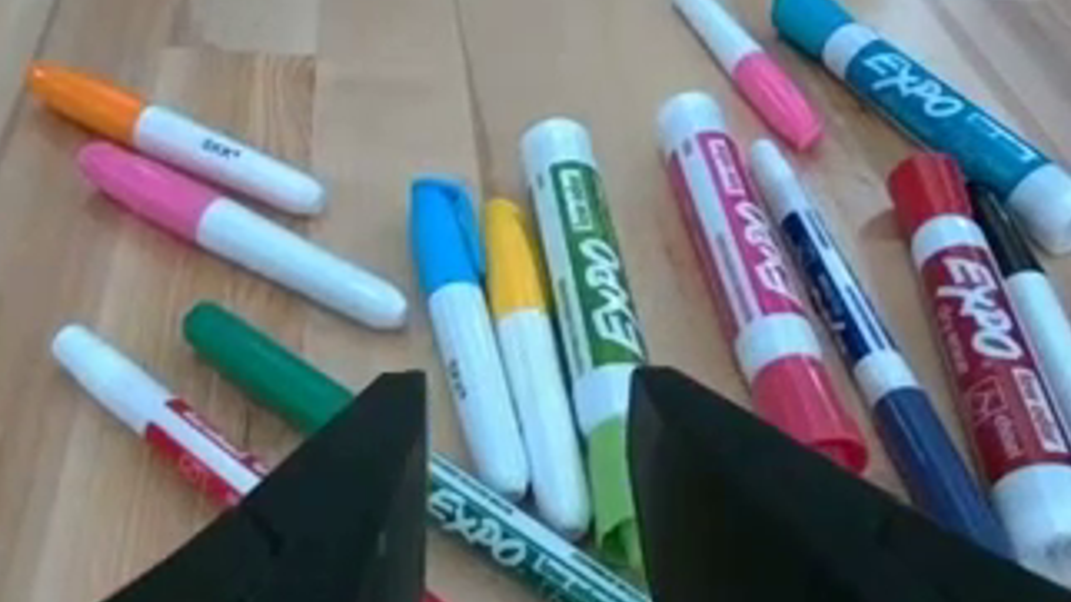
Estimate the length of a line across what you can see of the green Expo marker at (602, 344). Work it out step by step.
Actual size ≈ 1.6 cm
Endpoints: (563, 353), (641, 337)
Size in pixels = √((641 - 563)² + (353 - 337)²) = 80 px
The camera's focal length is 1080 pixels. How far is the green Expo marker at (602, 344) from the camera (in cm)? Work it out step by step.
Distance = focal length × actual size / size in pixels = 1080 × 1.6 / 80 = 21.6 cm
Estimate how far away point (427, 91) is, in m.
0.31
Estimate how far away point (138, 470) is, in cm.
20.2
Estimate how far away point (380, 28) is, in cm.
32.9
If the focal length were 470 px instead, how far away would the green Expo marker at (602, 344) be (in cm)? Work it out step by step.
Distance = focal length × actual size / size in pixels = 470 × 1.6 / 80 = 9.4 cm
